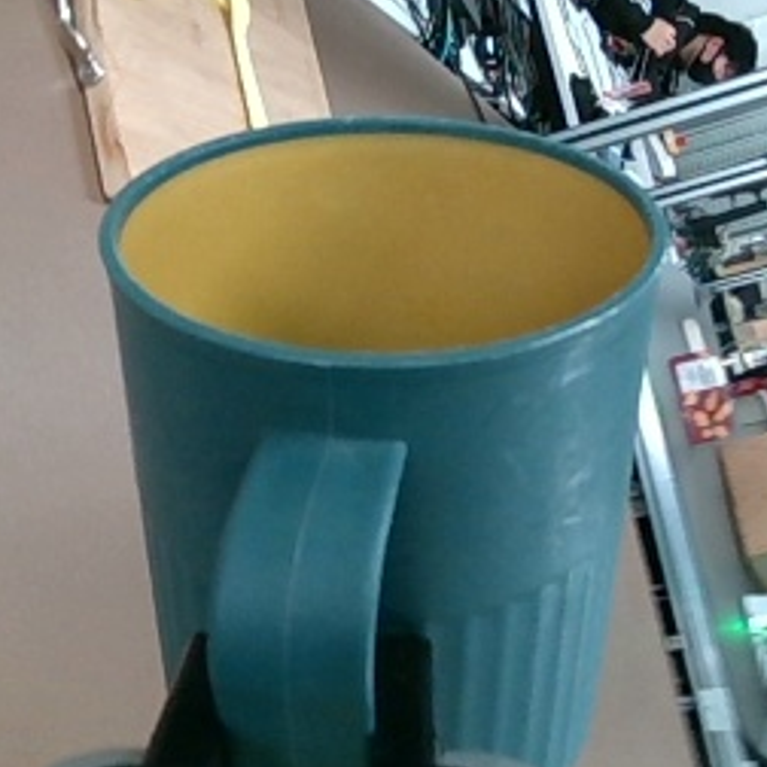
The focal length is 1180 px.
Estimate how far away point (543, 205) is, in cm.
18.4
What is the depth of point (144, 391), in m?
0.147
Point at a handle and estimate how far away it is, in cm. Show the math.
Position in the image: (299, 564)
Edge pixels: (213, 696), (374, 708)
Size in the image = sqrt((374 - 213)^2 + (708 - 696)^2) = 161 px
True size: about 1.7 cm
Distance from the camera = focal length * true size / size in the image = 1180 * 1.7 / 161 = 12.5 cm
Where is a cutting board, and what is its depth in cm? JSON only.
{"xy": [165, 92], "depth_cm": 66.8}
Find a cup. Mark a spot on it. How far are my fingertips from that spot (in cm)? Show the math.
Where the fingertips would meet: at (306, 702), depth: about 16.4 cm
Cup: at (381, 321), depth: about 19.2 cm
Forward = object depth - fingertip depth = 19.2 - 16.4 = 2.8 cm
Right of the fingertips: about 1.1 cm
Down from the fingertips: about -5.2 cm
Straight-line distance = sqrt(forward^2 + right^2 + down^2) = sqrt(2.8^2 + 1.1^2 + (-5.2)^2) = 6.0 cm
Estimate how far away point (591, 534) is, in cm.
15.2
